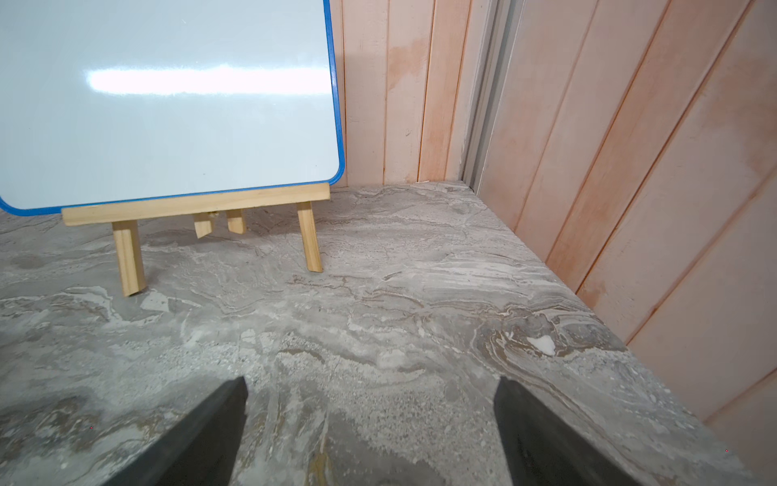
Query: to point at the whiteboard at [168, 97] how must the gripper move in left right and up down
[cm] Don't use digits.
Result: left by eighteen centimetres, up by nine centimetres
Query: The whiteboard at [168, 97]: how far in front of the fingers, along the direction the hand points, in cm? Don't use digits.
Result: twenty centimetres
Query: Tell me which way, left or right, the TCP should go for the wooden easel at [196, 203].
Result: left
